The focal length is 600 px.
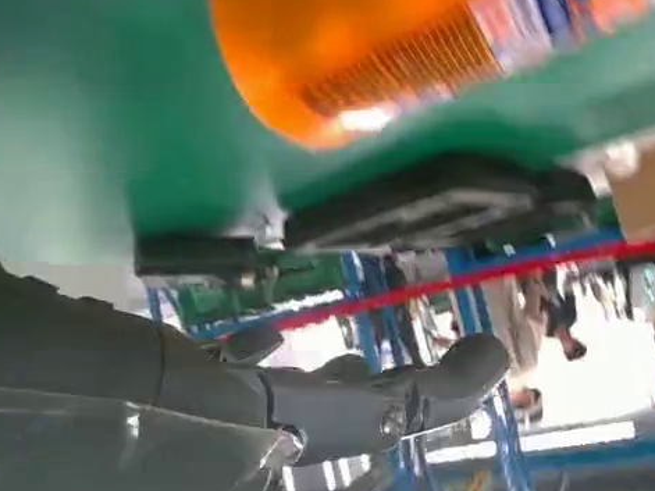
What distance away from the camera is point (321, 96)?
0.197 meters

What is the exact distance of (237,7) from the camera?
0.611 feet

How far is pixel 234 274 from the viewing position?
2.321 feet

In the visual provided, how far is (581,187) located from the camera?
2.598 ft

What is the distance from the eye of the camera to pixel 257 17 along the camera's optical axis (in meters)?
0.184

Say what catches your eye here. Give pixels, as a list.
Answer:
- green table (93, 134)

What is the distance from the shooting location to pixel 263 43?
187 mm

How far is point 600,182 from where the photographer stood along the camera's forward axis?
874mm

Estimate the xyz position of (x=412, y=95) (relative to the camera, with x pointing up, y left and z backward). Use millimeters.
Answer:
(52, -29, -204)

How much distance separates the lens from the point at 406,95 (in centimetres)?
20.3
